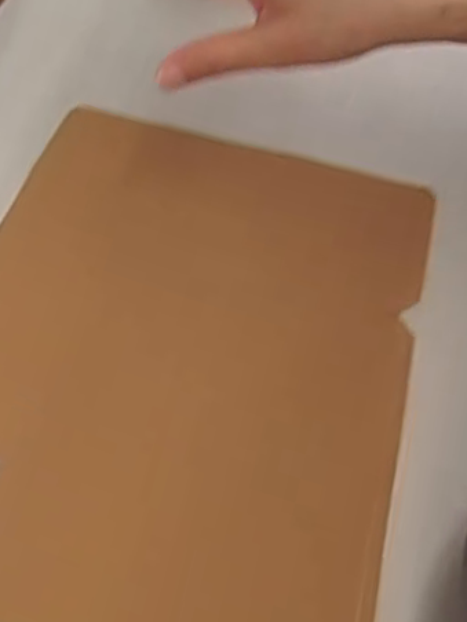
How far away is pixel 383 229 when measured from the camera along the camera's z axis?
405 millimetres

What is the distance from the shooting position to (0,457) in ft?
1.105

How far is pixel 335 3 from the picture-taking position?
331 mm

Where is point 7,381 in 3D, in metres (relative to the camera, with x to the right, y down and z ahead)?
(-0.097, 0.030, 0.355)

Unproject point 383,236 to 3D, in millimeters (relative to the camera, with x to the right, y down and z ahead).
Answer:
(71, -37, 404)

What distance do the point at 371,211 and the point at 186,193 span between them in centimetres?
9.0

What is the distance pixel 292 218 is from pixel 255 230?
19 mm

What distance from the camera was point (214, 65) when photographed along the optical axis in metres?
0.354

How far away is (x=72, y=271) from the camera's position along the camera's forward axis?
0.392m

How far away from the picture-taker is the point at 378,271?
1.297 feet

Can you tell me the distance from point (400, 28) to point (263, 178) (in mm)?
107

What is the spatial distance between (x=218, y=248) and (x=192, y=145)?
61mm

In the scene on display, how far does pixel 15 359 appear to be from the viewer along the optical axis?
36.2 centimetres

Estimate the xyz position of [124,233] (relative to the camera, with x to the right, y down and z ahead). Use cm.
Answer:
(-5.3, -3.8, 40.3)

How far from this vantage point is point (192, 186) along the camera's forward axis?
41.3 cm

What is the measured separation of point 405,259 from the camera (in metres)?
0.396

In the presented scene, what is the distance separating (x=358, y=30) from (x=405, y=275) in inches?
4.57
